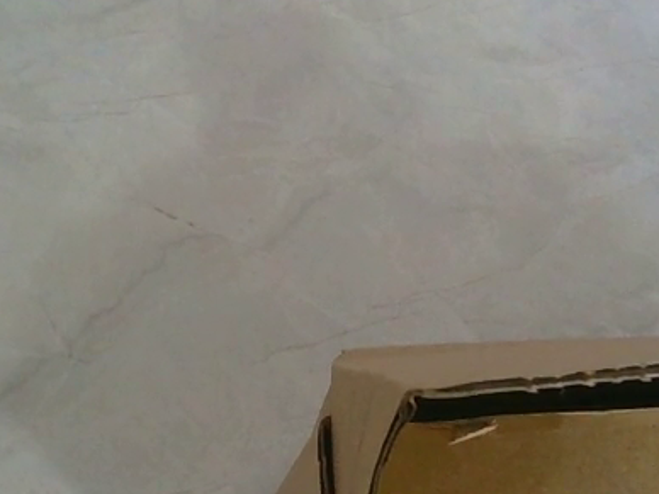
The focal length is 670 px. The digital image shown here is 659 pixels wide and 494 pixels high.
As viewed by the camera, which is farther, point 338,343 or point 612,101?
point 612,101

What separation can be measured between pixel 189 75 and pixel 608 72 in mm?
218

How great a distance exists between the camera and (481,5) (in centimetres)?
35.9

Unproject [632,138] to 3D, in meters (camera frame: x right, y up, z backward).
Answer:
(0.155, 0.056, -0.339)

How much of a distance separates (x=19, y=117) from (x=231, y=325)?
0.418ft

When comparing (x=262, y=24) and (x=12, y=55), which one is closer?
(x=12, y=55)

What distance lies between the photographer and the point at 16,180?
10.82 inches

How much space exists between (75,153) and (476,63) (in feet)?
0.647

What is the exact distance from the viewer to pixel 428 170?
0.310m

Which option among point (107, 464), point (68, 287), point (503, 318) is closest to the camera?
point (107, 464)

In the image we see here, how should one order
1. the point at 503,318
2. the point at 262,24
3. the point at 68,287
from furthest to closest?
the point at 262,24
the point at 503,318
the point at 68,287

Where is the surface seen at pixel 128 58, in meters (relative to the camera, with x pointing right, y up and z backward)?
(-0.091, 0.085, -0.309)

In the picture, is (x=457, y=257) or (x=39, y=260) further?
(x=457, y=257)

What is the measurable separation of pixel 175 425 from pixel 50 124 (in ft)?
0.457

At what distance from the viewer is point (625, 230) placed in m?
0.315

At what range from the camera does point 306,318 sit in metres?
0.271

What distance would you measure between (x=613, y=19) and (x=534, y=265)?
6.61 inches

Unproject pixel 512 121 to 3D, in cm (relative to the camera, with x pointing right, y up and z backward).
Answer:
(9.0, 6.2, -33.1)

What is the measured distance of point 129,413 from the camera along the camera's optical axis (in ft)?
0.801

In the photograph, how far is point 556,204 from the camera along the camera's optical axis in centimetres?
31.4

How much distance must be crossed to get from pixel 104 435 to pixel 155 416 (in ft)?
0.062

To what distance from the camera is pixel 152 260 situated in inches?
10.64

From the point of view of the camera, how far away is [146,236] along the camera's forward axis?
27.4cm
